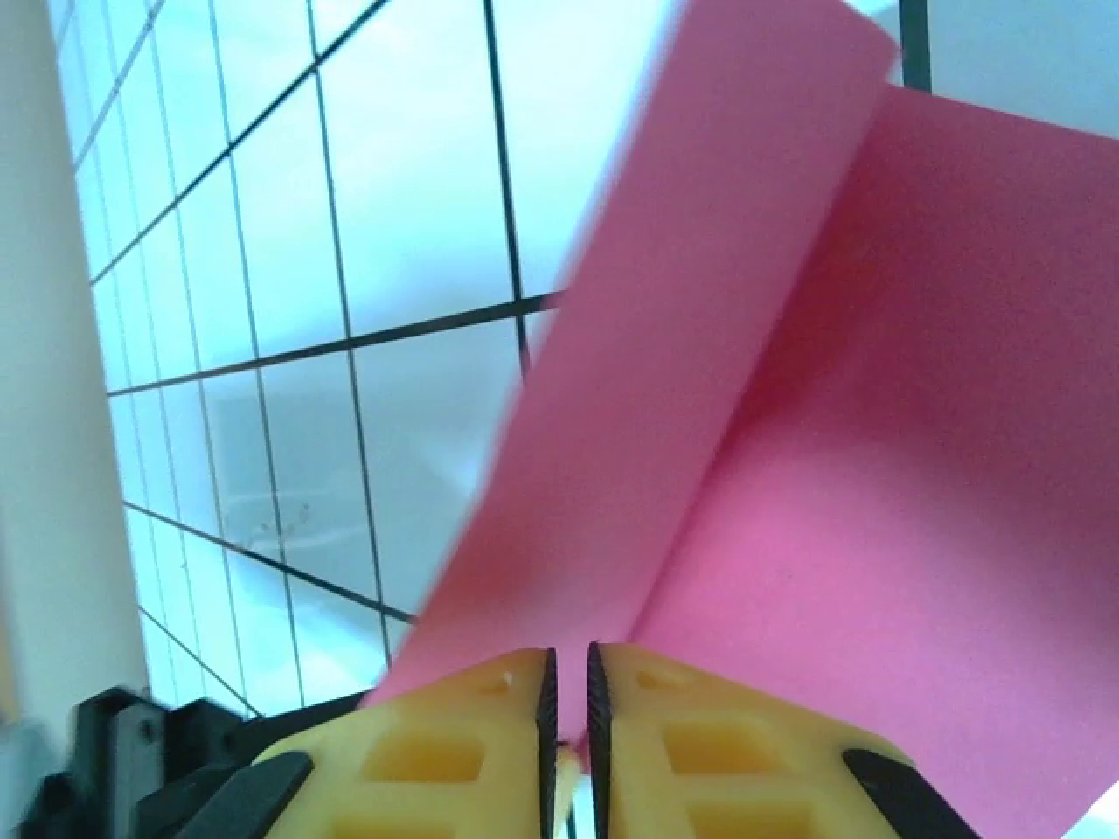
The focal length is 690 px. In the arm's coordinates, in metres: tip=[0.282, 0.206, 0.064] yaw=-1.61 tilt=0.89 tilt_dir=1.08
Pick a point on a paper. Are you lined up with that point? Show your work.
Paper: pixel (892, 551)
Spot straight below the gripper: (791, 582)
Offset right in the picture ≈ 0.019 m
Offset up in the picture ≈ 0.010 m
Picture right, in the arm's axes = (cos(yaw), sin(yaw)) = (cos(-1.61), sin(-1.61)) = (-0.039, -0.999)
Picture up, in the arm's axes = (-sin(yaw), cos(yaw)) = (0.999, -0.039)
Move = offset right × picture right + offset up × picture up = 0.019 × (-0.039, -0.999) + 0.010 × (0.999, -0.039) = (0.009, -0.019) m
New position = tip + move = (0.282, 0.206) + (0.009, -0.019) = (0.291, 0.187) m
Distance to move = √(0.009² + (-0.019)²) = 0.021 m
Lined up (within 0.02 m)? 0.021 ≥ 0.02, so no
